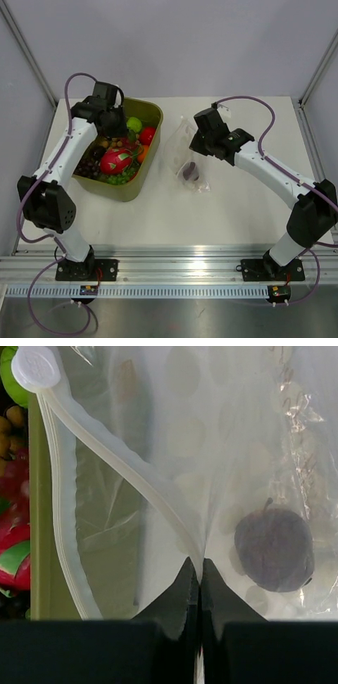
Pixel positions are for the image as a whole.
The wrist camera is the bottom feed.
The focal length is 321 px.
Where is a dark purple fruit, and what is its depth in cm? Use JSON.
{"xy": [273, 549], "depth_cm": 25.8}
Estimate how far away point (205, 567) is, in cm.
13.0
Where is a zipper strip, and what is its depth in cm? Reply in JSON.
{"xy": [61, 496], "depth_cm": 21.4}
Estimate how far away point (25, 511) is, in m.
0.322
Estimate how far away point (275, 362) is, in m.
0.298
